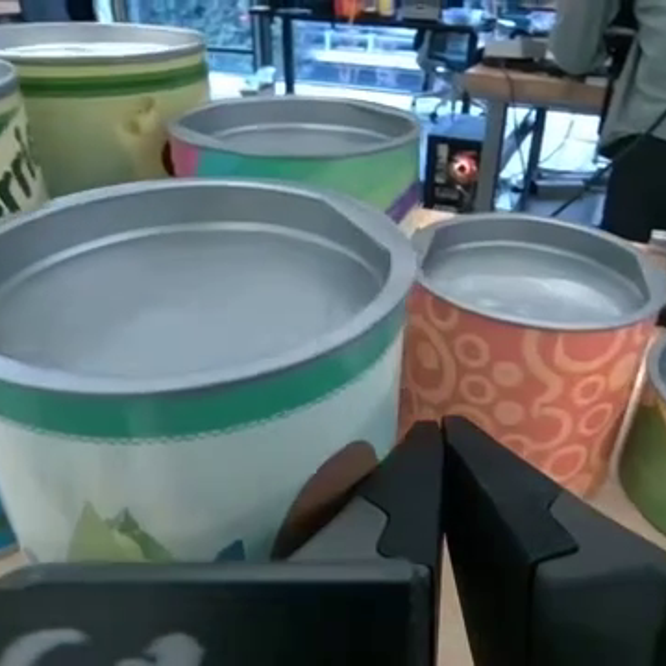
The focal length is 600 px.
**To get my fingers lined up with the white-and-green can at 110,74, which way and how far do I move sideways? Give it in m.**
left by 0.079 m

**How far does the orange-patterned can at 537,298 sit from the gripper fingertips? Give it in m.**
0.054 m

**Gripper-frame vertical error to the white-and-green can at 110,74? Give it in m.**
up by 0.067 m

